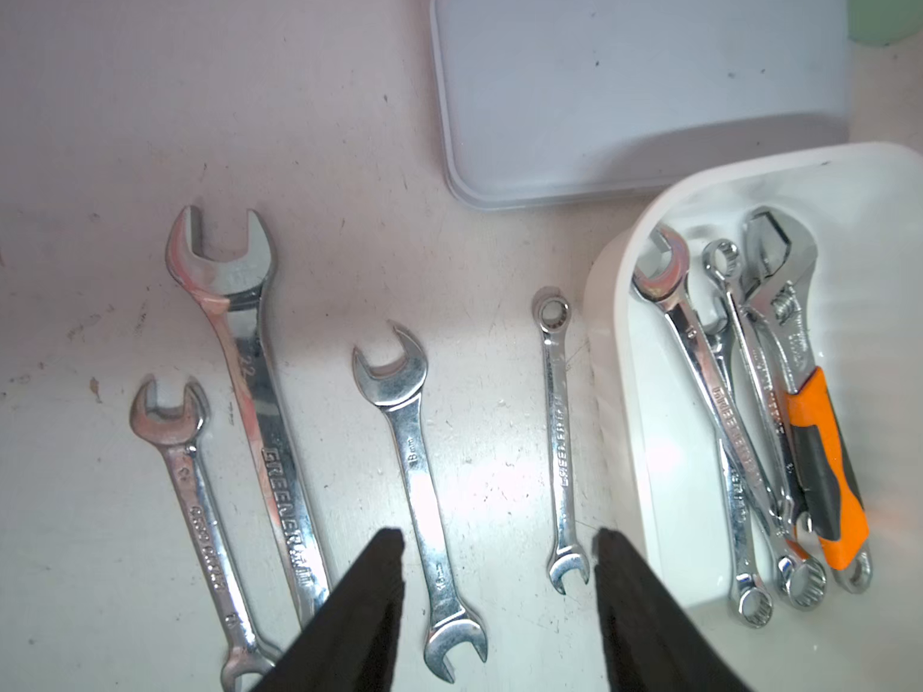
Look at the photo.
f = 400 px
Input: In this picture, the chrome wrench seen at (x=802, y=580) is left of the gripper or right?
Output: Right.
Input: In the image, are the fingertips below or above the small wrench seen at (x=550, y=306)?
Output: Below.
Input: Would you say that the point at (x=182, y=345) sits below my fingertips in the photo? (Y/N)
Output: N.
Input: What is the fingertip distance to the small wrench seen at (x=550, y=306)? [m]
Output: Around 0.130 m.
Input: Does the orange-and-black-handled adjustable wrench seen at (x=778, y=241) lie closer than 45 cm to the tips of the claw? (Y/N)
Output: Y.
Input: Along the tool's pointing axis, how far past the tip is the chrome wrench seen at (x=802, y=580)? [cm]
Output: Around 8.4 cm.
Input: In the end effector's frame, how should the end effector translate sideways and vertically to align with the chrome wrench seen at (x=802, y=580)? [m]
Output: Right 0.179 m, down 0.142 m.
